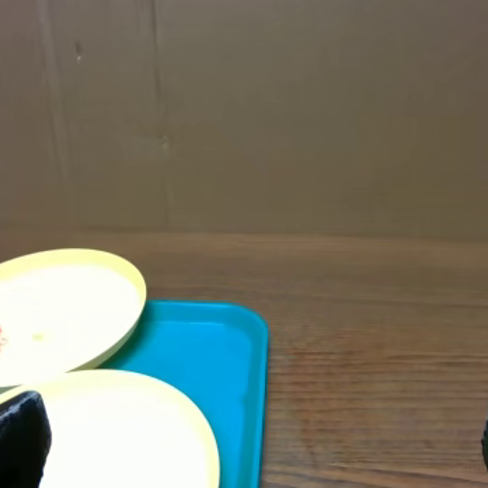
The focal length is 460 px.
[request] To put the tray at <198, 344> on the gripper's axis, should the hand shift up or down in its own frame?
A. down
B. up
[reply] A
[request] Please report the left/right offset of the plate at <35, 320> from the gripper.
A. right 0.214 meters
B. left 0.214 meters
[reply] B
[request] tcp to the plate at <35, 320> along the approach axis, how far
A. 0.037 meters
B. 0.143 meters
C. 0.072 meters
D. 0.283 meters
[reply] D
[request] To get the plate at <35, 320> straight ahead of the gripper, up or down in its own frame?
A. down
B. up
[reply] A
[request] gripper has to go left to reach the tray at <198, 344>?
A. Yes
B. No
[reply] A
